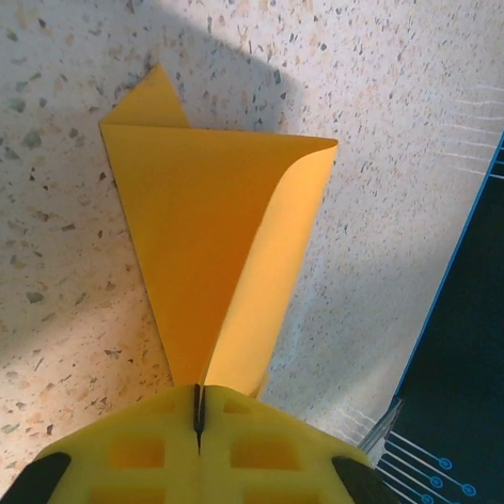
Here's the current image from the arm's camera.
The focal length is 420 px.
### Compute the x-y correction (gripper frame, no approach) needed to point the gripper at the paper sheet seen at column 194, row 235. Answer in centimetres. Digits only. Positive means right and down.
[-0.2, -3.0]

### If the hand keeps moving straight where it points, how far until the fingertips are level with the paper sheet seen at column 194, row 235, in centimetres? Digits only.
2.7

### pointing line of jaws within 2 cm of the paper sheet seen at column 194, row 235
no

